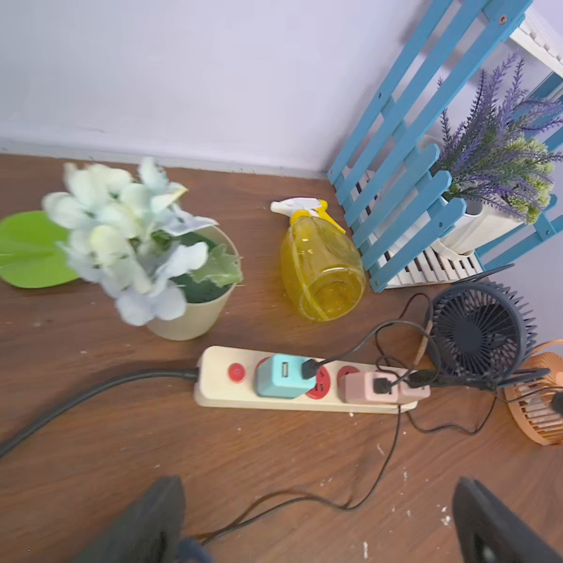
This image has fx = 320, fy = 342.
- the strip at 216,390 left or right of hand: Left.
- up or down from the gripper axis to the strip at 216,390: Down.
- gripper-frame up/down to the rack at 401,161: Up 0.051 meters.
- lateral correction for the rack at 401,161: Right.
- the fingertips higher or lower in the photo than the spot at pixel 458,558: Higher.
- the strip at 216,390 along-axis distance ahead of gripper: 0.152 meters.
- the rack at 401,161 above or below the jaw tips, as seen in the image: Above.
